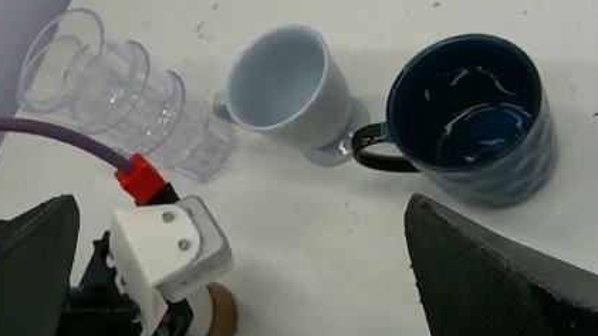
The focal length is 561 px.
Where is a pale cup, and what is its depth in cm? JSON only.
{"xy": [289, 86], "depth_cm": 45.1}
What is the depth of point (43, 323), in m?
0.122
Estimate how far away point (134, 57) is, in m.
0.419
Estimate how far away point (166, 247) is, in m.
0.278
